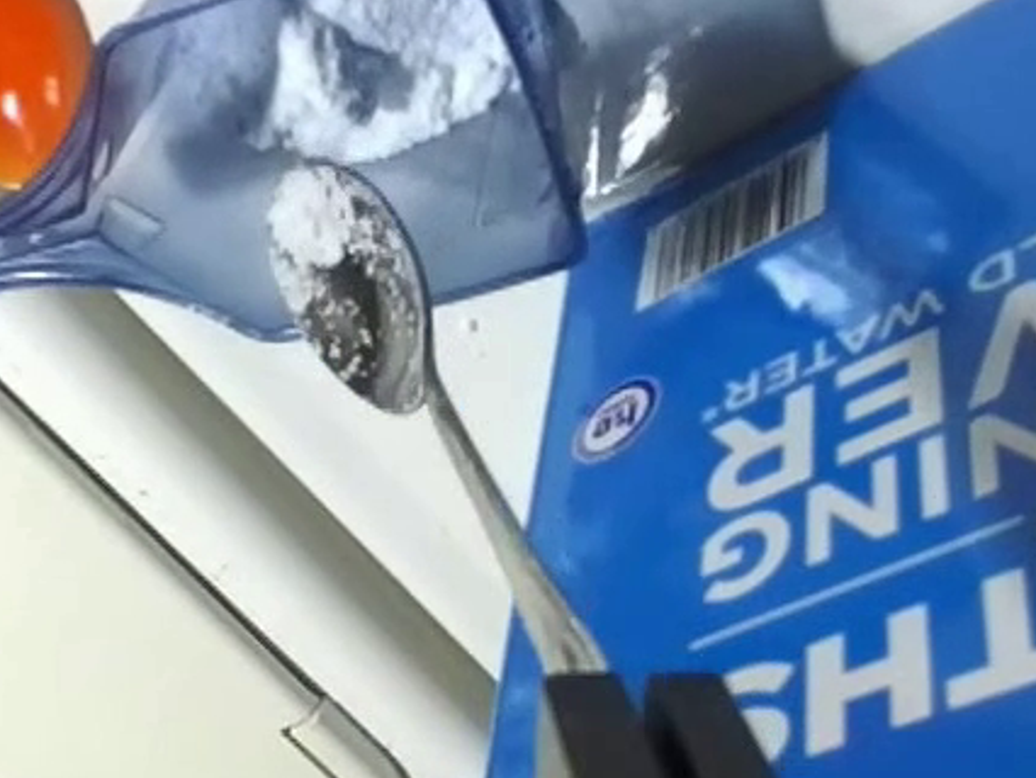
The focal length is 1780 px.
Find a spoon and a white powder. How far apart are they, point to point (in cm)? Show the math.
Spoon: at (341, 244), depth ≈ 26.5 cm
White powder: at (395, 66), depth ≈ 28.5 cm
Difference in the image plane ≈ 3.3 cm
Depth difference = 28.5 - 26.5 = 2.0 cm
Distance = sqrt(difference in the image plane^2 + depth difference^2) = sqrt(3.3^2 + 2.0^2) = 3.9 cm
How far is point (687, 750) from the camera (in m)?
0.148
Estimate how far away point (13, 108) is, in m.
0.368
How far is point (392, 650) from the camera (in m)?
0.489
